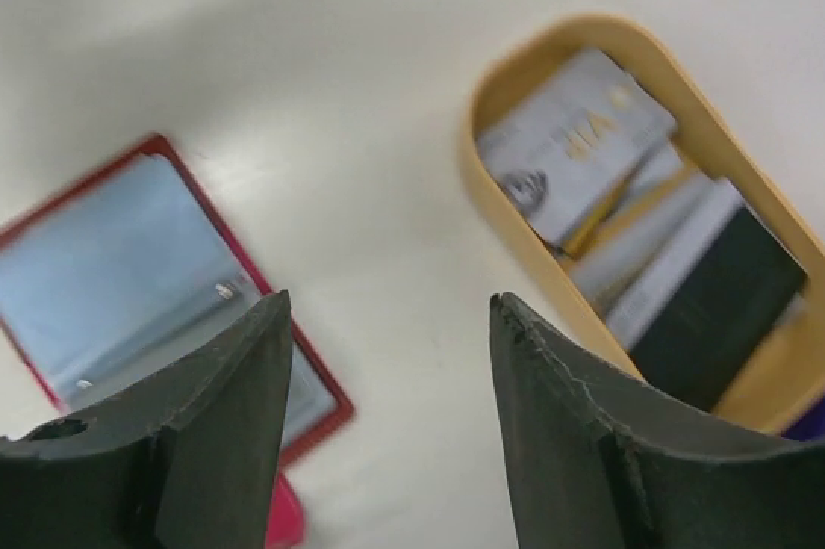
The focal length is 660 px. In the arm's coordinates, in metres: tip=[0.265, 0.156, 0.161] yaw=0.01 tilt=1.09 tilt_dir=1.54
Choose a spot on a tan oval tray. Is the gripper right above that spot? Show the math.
Tan oval tray: pixel (798, 363)
Going straight down, the gripper lands at: (369, 333)
Offset right in the picture ≈ 0.186 m
Offset up in the picture ≈ -0.015 m
Picture right, in the arm's axes = (cos(yaw), sin(yaw)) = (cos(0.01), sin(0.01)) = (1.000, 0.010)
Picture up, in the arm's axes = (-sin(yaw), cos(yaw)) = (-0.010, 1.000)
Move = offset right × picture right + offset up × picture up = 0.186 × (1.000, 0.010) + (-0.015) × (-0.010, 1.000) = (0.186, -0.013) m
Goal = tip + move = (0.265, 0.156) + (0.186, -0.013) = (0.451, 0.143) m
Distance to move = √(0.186² + (-0.013)²) = 0.186 m
Lined up (within 0.02 m)? 0.186 ≥ 0.02, so no
